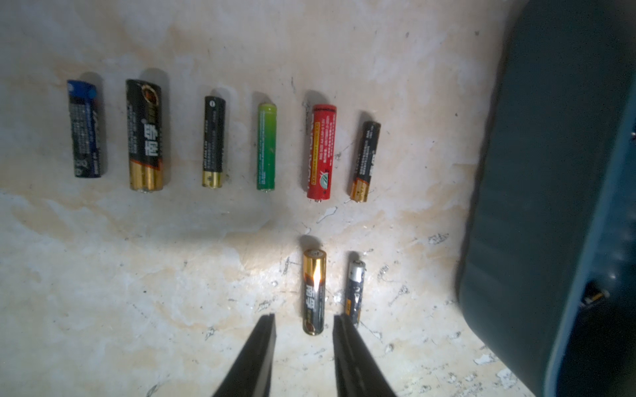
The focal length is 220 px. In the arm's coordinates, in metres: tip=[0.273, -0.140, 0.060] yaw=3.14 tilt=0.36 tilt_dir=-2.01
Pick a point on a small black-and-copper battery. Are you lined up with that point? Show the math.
Small black-and-copper battery: at (314, 258)
Going straight down, the gripper lands at: (298, 272)
Offset right in the image ≈ 0.008 m
Offset up in the image ≈ 0.013 m
Image right, in the arm's axes = (cos(yaw), sin(yaw)) = (cos(3.14), sin(3.14)) = (-1.000, 0.002)
Image up, in the arm's axes = (-sin(yaw), cos(yaw)) = (-0.002, -1.000)
Move = offset right * image right + offset up * image up = 0.008 * (-1.000, 0.002) + 0.013 * (-0.002, -1.000) = (-0.008, -0.013) m
Target = tip + move = (0.273, -0.140) + (-0.008, -0.013) = (0.265, -0.153) m
Distance to move = sqrt((-0.008)^2 + (-0.013)^2) = 0.015 m
Lined up (within 0.02 m)? 0.015 < 0.02, so yes
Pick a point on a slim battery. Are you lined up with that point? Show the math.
Slim battery: at (82, 91)
Going straight down, the gripper lands at: (298, 272)
Offset right in the image ≈ -0.100 m
Offset up in the image ≈ 0.096 m
Image right, in the arm's axes = (cos(yaw), sin(yaw)) = (cos(3.14), sin(3.14)) = (-1.000, 0.002)
Image up, in the arm's axes = (-sin(yaw), cos(yaw)) = (-0.002, -1.000)
Move = offset right * image right + offset up * image up = -0.100 * (-1.000, 0.002) + 0.096 * (-0.002, -1.000) = (0.100, -0.096) m
Target = tip + move = (0.273, -0.140) + (0.100, -0.096) = (0.373, -0.236) m
Distance to move = sqrt(0.100^2 + (-0.096)^2) = 0.139 m
Lined up (within 0.02 m)? 0.139 >= 0.02, so no
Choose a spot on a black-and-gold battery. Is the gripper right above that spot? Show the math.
Black-and-gold battery: at (215, 104)
Going straight down, the gripper lands at: (298, 272)
Offset right in the image ≈ -0.042 m
Offset up in the image ≈ 0.092 m
Image right, in the arm's axes = (cos(yaw), sin(yaw)) = (cos(3.14), sin(3.14)) = (-1.000, 0.002)
Image up, in the arm's axes = (-sin(yaw), cos(yaw)) = (-0.002, -1.000)
Move = offset right * image right + offset up * image up = -0.042 * (-1.000, 0.002) + 0.092 * (-0.002, -1.000) = (0.042, -0.092) m
Target = tip + move = (0.273, -0.140) + (0.042, -0.092) = (0.315, -0.232) m
Distance to move = sqrt(0.042^2 + (-0.092)^2) = 0.101 m
Lined up (within 0.02 m)? 0.101 >= 0.02, so no
